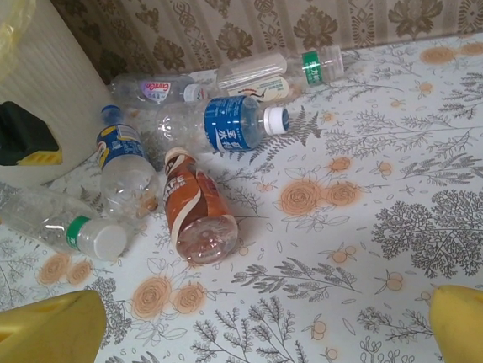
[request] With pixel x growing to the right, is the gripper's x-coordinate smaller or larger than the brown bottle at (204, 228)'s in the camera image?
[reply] larger
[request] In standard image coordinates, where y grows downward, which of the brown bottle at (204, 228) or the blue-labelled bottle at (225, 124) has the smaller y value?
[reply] the blue-labelled bottle
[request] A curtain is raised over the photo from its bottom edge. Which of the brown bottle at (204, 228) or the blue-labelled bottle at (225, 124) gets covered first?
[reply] the brown bottle
